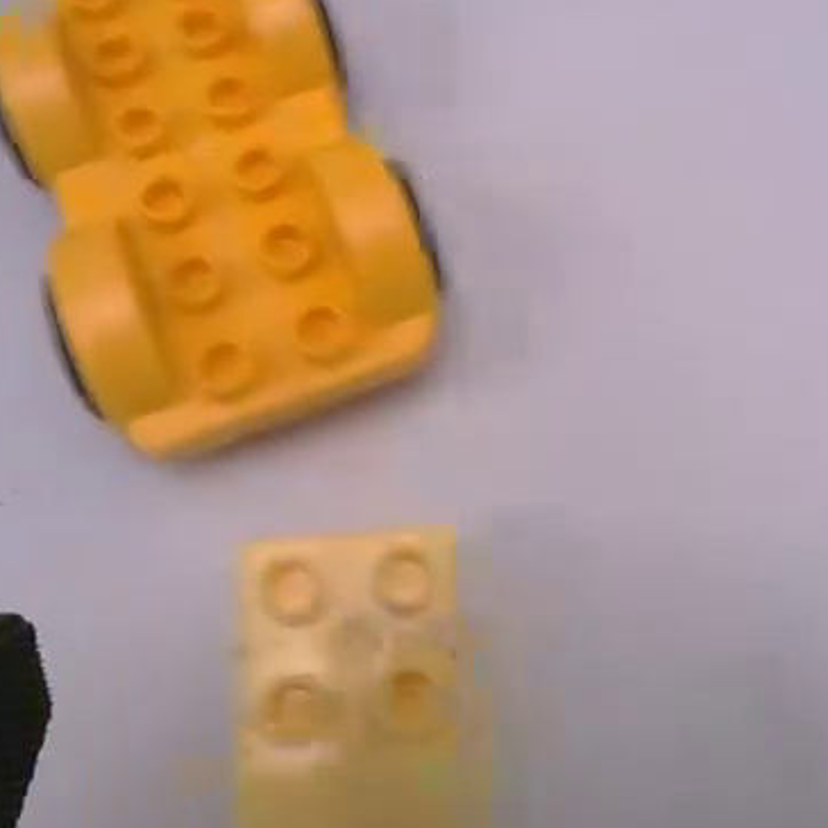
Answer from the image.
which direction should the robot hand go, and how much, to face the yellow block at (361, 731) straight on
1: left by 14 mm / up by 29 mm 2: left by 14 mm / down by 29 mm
2
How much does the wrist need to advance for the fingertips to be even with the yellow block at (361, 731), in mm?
15 mm
